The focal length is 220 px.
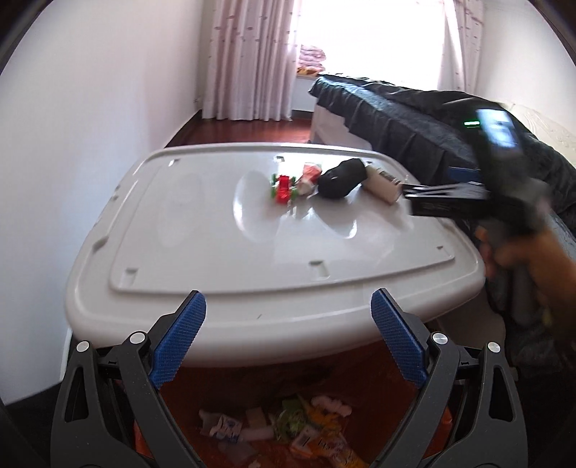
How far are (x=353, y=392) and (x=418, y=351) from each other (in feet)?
1.07

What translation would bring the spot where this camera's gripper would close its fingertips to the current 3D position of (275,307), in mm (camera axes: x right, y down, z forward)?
(-14, 39, 81)

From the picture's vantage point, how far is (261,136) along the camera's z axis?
5.011 ft

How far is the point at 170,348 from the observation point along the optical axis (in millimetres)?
69

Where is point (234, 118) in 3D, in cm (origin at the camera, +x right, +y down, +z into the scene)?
(-49.5, -101.6, 173.4)

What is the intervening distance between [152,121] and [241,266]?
1.06m

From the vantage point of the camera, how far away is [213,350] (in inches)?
6.58

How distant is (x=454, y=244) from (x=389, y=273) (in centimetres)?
18.6

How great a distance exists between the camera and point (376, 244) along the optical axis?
29.5cm

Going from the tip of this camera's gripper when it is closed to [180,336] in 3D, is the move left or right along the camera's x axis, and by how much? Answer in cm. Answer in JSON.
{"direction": "left", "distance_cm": 4.6}

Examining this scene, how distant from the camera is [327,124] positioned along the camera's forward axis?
1.18 metres

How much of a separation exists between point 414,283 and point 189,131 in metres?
1.76

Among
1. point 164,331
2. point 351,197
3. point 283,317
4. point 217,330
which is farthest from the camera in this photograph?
point 351,197

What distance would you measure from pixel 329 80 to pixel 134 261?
1335 millimetres

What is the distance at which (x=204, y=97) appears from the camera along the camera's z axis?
5.172 ft

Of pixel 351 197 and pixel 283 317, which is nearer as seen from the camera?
pixel 283 317

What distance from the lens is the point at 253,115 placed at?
5.820 ft

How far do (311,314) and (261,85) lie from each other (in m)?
1.95

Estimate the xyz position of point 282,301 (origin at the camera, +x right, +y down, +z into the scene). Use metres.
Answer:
(-0.008, 0.068, 0.218)

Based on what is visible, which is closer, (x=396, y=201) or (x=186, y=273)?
(x=186, y=273)

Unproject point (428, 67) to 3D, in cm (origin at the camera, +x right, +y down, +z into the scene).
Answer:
(165.9, -199.3, 169.3)

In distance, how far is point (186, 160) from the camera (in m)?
0.41

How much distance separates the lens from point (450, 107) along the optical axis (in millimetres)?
420

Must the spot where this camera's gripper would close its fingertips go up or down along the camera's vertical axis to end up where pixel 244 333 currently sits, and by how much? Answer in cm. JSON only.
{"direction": "down", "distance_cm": 5.4}

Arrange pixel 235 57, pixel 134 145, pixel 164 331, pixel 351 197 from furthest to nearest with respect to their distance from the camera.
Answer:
pixel 235 57 > pixel 134 145 > pixel 351 197 > pixel 164 331

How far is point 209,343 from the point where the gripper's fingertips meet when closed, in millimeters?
101
